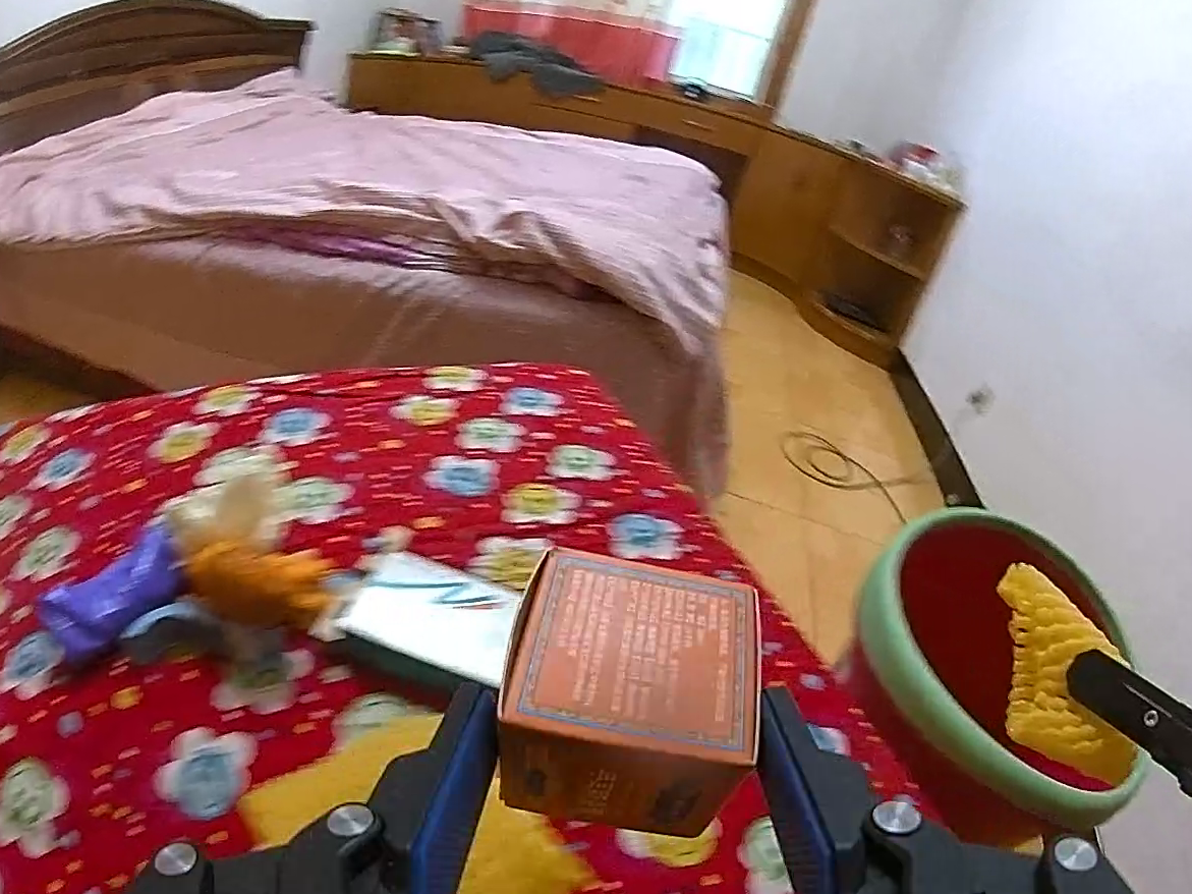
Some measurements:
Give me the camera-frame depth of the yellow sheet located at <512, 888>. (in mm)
162 mm

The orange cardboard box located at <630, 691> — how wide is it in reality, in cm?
4.7 cm

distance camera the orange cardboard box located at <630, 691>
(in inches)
4.4 in

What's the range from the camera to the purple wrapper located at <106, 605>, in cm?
19.2 cm

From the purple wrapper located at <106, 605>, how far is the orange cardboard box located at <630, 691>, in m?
0.233 m

